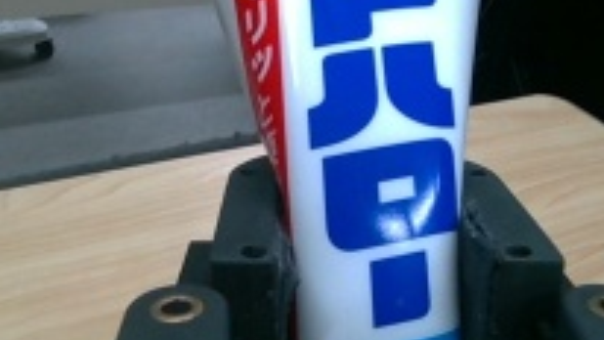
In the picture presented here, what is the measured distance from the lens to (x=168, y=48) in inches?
73.54

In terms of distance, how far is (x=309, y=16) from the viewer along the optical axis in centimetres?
8.6

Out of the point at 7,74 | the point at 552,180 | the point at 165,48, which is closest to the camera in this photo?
the point at 552,180

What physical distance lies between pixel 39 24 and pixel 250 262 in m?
1.811

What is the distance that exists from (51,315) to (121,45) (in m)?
1.630

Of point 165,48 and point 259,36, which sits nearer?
point 259,36

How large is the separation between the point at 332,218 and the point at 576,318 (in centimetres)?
3.2

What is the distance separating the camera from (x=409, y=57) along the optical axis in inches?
3.42

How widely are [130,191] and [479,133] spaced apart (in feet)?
0.941

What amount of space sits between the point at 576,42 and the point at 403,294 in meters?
1.389

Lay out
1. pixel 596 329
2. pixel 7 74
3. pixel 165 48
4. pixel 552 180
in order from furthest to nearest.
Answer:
pixel 165 48 > pixel 7 74 > pixel 552 180 > pixel 596 329

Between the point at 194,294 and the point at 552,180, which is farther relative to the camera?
the point at 552,180

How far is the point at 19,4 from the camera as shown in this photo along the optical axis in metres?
1.233

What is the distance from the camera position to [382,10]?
86 mm

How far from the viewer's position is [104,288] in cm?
34.3

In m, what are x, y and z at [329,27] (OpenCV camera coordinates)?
(0.004, -0.019, 0.086)

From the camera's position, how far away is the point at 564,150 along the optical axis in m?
0.520

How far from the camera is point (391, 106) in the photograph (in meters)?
0.087

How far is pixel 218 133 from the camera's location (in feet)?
4.997

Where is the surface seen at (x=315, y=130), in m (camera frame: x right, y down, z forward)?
(0.002, -0.005, 0.087)

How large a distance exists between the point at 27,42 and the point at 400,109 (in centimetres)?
179.2

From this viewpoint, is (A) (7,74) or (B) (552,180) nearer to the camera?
(B) (552,180)

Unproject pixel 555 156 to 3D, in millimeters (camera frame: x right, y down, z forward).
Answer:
(202, -10, 510)
